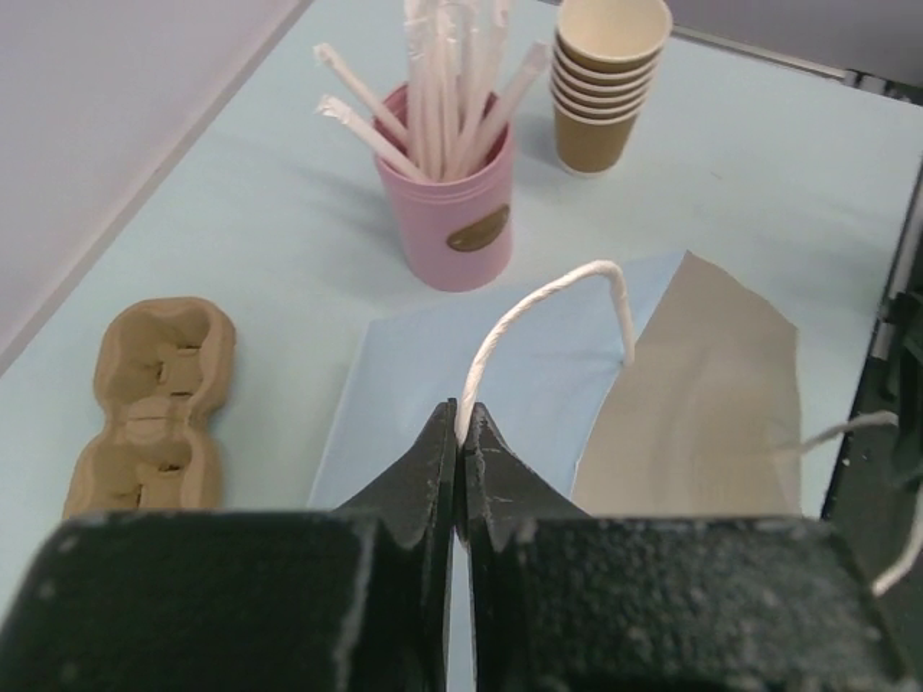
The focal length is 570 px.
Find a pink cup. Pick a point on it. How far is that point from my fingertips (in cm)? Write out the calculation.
Where the fingertips would meet: pixel (459, 417), depth ≈ 14.9 cm
Pink cup: pixel (453, 224), depth ≈ 42.9 cm
Ahead = object depth - fingertip depth = 42.9 - 14.9 = 28.0 cm
Right of the fingertips ≈ -0.8 cm
Down from the fingertips ≈ -11.4 cm
Straight-line distance = sqrt(ahead^2 + right^2 + down^2) = sqrt(28.0^2 + (-0.8)^2 + (-11.4)^2) = 30.2 cm
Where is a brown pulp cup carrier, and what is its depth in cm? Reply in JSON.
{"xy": [165, 364], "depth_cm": 49.6}
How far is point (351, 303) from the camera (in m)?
0.53
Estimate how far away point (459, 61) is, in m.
0.41
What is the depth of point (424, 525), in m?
0.07
